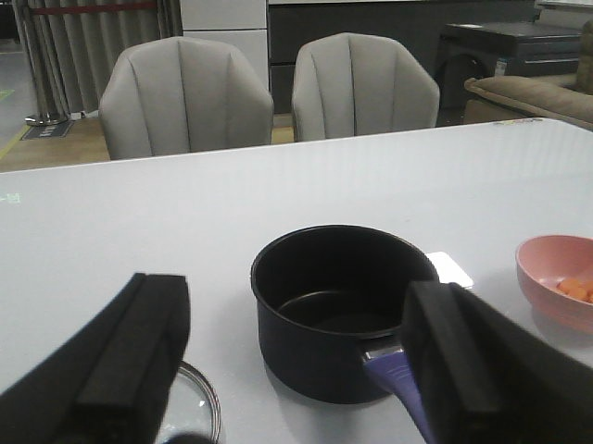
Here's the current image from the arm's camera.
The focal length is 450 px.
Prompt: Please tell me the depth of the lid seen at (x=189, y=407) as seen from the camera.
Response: 38.9cm

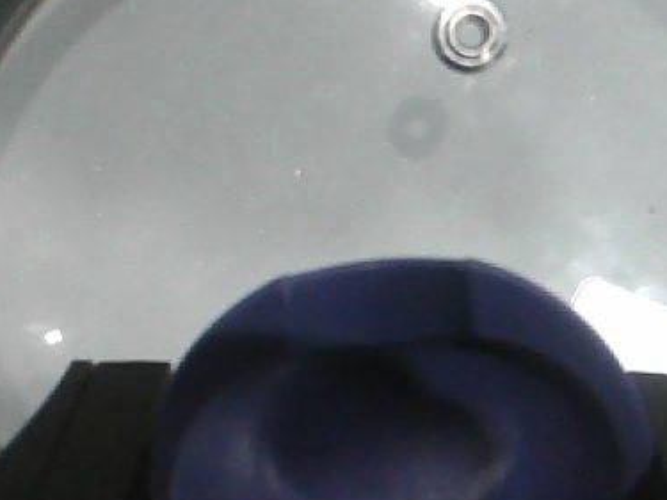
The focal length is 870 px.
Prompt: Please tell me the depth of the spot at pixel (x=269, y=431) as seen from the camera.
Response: 9.4cm

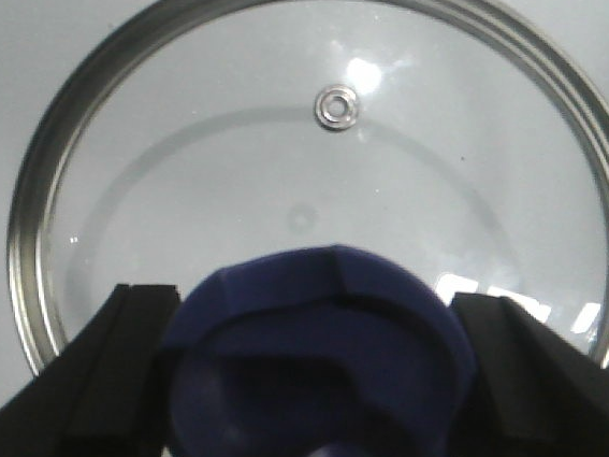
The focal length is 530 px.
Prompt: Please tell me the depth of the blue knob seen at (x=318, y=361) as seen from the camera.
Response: 8.2cm

